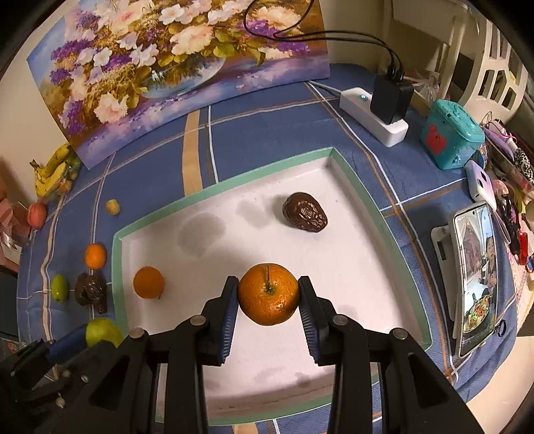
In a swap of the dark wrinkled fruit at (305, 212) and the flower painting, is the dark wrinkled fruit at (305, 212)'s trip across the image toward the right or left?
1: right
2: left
2
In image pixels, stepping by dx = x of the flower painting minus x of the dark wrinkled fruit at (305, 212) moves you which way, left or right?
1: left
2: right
1
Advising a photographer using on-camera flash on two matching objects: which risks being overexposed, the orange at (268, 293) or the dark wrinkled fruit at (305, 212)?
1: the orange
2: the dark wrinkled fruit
1
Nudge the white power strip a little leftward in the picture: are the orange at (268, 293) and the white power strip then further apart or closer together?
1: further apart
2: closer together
2
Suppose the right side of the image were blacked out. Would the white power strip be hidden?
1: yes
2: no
1
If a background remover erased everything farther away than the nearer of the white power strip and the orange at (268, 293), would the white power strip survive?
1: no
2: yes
1
